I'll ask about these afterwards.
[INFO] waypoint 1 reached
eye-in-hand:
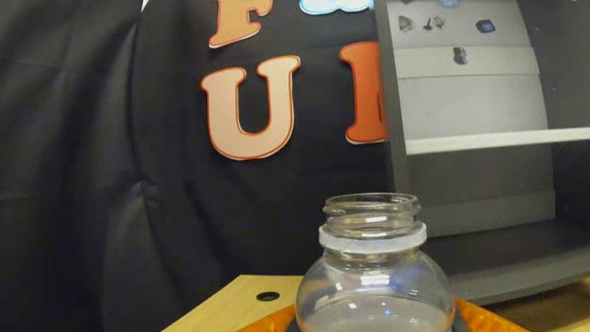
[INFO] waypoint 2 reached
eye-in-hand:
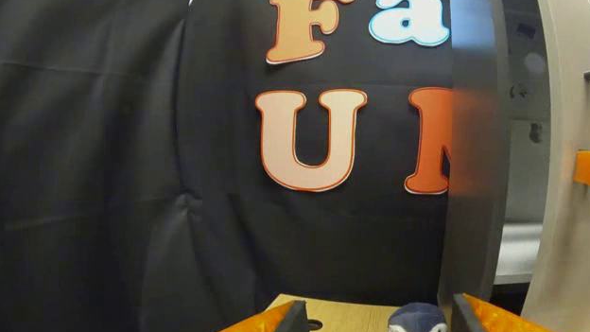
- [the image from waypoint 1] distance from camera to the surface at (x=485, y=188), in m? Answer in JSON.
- {"answer_m": 0.505}
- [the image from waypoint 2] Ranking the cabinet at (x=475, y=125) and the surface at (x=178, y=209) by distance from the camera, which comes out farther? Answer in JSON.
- {"answer": "surface at (x=178, y=209)"}
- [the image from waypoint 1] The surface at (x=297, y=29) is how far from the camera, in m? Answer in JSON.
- {"answer_m": 0.842}
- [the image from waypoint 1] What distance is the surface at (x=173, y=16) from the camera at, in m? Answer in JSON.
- {"answer_m": 0.996}
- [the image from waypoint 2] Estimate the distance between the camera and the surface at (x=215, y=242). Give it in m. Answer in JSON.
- {"answer_m": 0.960}
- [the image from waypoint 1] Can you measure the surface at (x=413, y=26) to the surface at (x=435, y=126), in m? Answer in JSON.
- {"answer_m": 0.270}
